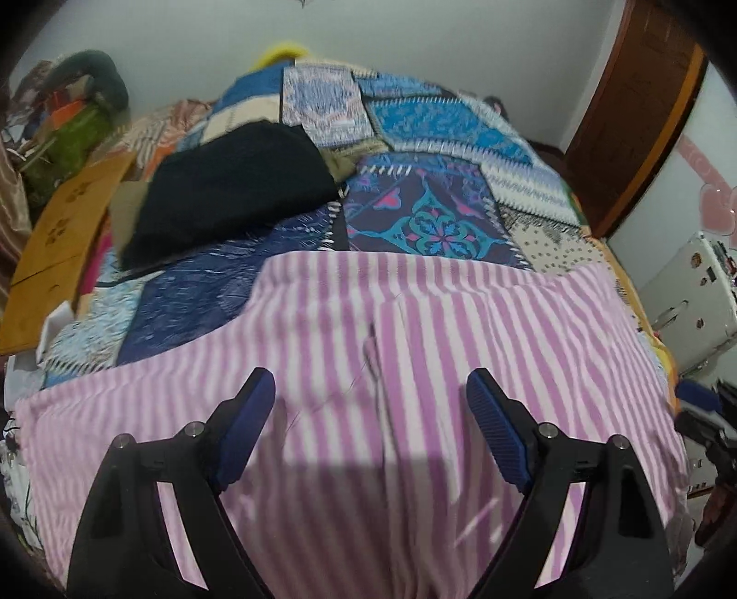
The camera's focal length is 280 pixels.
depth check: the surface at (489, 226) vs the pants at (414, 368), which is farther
The surface at (489, 226)
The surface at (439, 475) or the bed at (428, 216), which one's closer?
The surface at (439, 475)
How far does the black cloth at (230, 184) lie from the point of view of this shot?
~26.0 cm
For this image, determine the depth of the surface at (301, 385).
~14.0 cm
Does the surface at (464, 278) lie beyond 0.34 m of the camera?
No
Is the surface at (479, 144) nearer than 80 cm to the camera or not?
Yes
